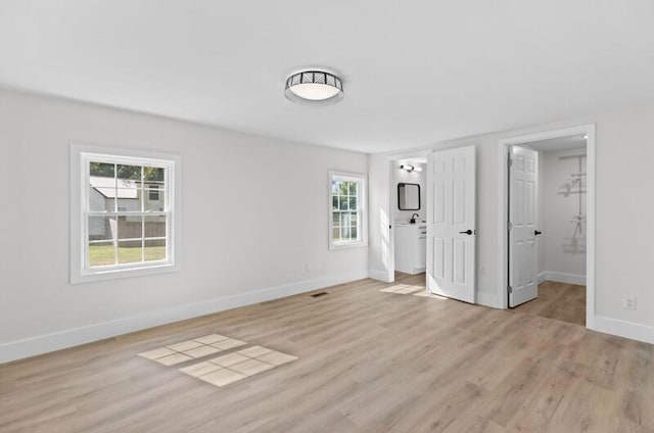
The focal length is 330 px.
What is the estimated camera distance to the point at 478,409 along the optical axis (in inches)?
87.9

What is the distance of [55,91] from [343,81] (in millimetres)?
2586

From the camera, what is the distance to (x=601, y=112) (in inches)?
143

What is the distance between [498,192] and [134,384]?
457 centimetres

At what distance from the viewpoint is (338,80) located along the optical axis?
8.67 feet

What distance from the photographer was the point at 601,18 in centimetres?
186

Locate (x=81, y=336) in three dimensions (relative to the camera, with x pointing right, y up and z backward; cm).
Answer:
(-244, -119, -332)

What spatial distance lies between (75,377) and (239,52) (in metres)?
2.82

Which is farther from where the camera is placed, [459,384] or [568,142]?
[568,142]

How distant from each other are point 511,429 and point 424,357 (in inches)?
39.7

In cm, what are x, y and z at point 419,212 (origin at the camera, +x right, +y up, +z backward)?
(217, 8, -783)

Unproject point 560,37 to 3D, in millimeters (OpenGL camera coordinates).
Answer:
(1438, 1105, -2059)

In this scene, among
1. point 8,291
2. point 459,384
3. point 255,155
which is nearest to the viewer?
point 459,384

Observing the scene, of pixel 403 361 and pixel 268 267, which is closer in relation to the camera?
pixel 403 361

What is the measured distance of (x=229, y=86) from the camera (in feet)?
9.46

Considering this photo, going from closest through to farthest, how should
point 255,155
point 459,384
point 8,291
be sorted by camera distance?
1. point 459,384
2. point 8,291
3. point 255,155

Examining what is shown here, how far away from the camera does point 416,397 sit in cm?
237

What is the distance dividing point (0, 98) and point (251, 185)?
2.60 meters

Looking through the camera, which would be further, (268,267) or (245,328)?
(268,267)

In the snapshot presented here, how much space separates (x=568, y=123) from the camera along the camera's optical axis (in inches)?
152

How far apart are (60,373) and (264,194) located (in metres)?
2.94

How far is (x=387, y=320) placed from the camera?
4035 mm

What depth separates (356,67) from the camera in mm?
2506
